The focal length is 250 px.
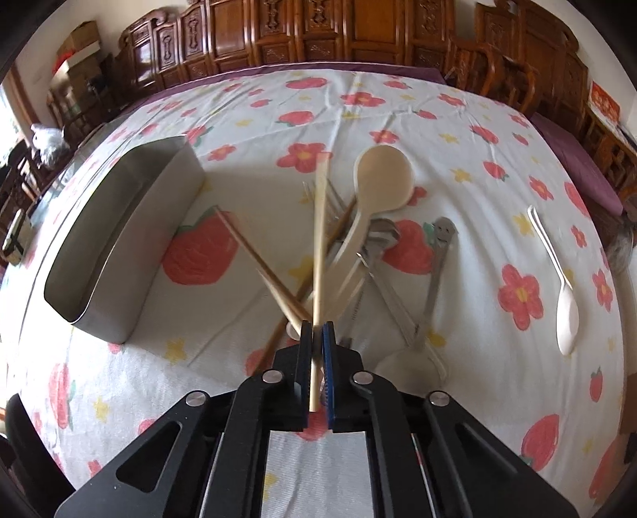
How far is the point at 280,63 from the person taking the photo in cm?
84.4

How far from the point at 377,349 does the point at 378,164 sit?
0.471 feet

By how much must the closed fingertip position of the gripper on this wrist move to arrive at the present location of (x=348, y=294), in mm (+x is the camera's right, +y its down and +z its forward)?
(18, -21, 23)

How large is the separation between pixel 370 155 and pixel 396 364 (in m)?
0.159

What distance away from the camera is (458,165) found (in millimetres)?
221

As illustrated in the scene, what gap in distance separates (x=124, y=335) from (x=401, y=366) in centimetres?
20.7

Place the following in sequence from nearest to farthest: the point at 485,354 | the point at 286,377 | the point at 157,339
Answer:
1. the point at 286,377
2. the point at 485,354
3. the point at 157,339

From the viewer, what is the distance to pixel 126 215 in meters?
0.225

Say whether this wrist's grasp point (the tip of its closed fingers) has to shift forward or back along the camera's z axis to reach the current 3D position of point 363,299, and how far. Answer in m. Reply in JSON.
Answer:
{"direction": "forward", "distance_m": 0.028}

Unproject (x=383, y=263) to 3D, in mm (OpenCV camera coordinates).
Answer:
(47, -4, 169)

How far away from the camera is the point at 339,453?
0.112m

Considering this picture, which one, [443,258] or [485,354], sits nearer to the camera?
[485,354]

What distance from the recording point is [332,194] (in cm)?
20.6

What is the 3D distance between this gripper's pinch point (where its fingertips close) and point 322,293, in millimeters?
25

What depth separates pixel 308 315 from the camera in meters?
0.143

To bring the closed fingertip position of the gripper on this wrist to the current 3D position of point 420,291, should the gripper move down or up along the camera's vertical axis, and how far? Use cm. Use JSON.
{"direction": "up", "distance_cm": 2.1}

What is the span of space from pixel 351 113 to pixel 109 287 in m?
0.335

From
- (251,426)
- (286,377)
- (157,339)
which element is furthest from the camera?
(157,339)

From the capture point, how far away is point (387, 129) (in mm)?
259

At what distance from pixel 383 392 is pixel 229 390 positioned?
10.7 centimetres

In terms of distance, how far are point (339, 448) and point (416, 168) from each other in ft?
0.805

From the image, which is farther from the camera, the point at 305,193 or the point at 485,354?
the point at 305,193

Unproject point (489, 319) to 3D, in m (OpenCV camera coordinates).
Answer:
(0.122, 0.036, 0.141)

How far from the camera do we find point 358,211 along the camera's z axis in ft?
0.565

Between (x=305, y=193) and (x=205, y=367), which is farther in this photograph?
(x=305, y=193)

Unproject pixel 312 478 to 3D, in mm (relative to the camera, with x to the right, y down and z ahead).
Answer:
(-3, 122, 105)

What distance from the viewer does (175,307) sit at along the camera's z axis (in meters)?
0.165
